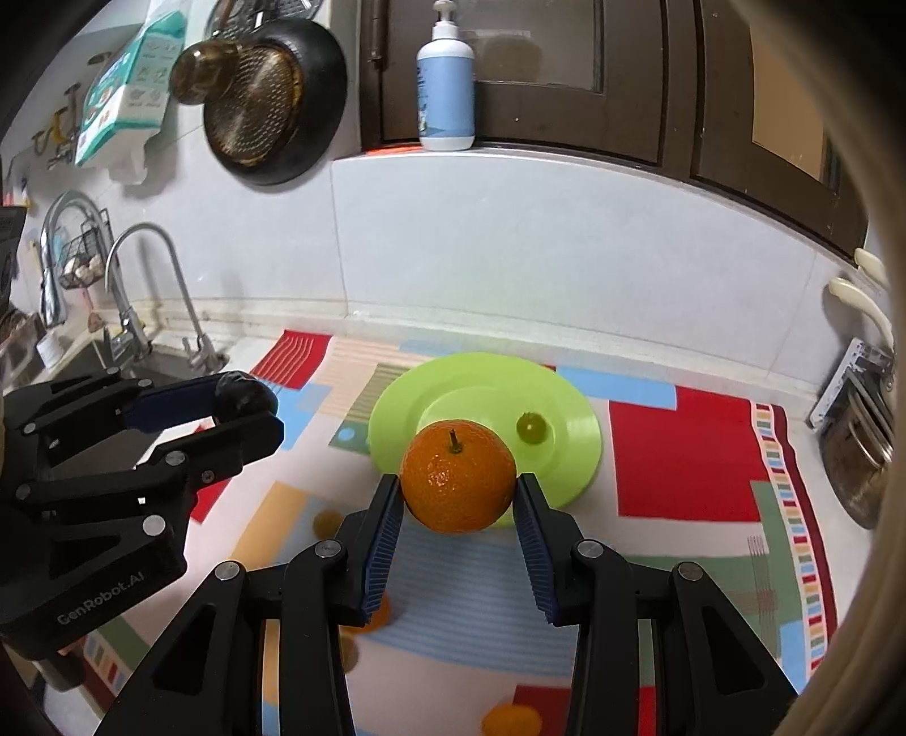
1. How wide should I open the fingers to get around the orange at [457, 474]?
39 mm
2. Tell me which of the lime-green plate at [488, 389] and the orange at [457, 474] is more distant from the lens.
the lime-green plate
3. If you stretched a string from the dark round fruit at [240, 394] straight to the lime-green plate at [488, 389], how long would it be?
286 mm
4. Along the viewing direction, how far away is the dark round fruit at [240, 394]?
116 mm
